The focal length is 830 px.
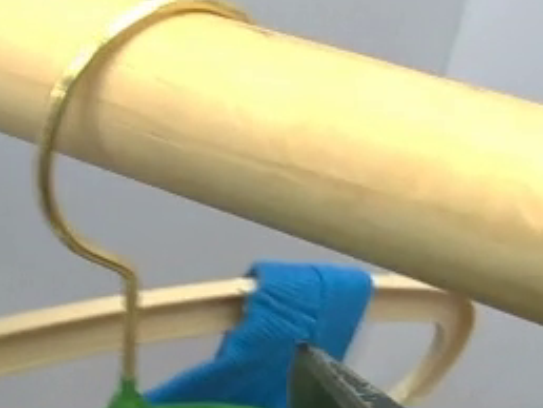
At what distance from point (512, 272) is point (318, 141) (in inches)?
1.16

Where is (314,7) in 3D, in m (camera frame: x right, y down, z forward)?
(0.021, -0.104, 0.460)

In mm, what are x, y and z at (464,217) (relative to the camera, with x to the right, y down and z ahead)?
(24, 2, 109)

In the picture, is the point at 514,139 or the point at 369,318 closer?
the point at 514,139

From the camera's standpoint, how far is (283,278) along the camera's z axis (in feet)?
0.83

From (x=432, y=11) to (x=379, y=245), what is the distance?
411 millimetres

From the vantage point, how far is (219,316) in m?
0.24

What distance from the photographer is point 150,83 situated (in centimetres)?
11.9

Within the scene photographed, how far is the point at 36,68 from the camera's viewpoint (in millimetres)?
123

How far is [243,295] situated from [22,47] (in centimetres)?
13.4

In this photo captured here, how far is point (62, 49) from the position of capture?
123mm

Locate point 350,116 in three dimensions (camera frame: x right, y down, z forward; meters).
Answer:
(0.010, -0.011, 0.113)

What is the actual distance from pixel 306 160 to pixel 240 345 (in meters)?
0.14

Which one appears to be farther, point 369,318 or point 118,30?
point 369,318

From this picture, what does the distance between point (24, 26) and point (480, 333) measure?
1.467ft

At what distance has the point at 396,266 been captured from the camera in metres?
0.12

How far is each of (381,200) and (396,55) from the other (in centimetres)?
41.3

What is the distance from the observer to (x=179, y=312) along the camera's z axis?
23.4cm

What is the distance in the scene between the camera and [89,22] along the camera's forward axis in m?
0.12

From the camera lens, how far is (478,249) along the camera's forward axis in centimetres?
11.0
